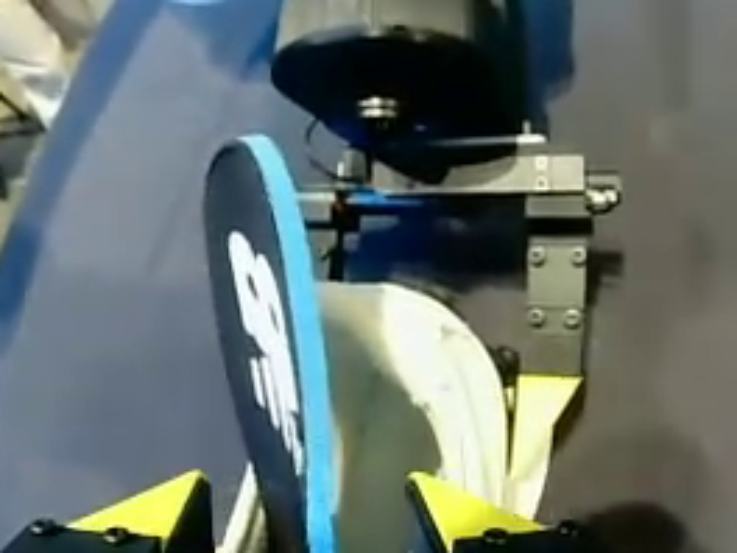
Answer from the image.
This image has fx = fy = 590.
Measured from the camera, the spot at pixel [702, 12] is 0.260 m away.
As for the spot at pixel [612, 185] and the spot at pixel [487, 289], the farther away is the spot at pixel [487, 289].
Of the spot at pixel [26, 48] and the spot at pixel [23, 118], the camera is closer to the spot at pixel [26, 48].
